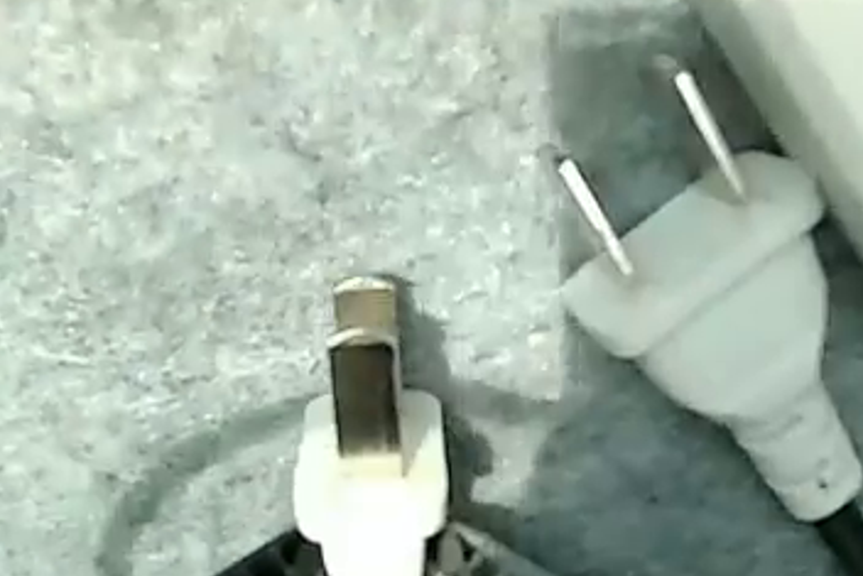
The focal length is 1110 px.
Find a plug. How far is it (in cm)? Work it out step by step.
Pixel: (371, 479)
Edge pixels: (295, 514), (444, 514)
Apparent span = 444 - 295 = 149 px
True span ≈ 1.5 cm
Distance from the camera = focal length × true span / apparent span = 1110 × 1.5 / 149 = 11.2 cm
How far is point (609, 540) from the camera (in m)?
0.122
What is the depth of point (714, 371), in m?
0.100
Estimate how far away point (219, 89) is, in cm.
9.8
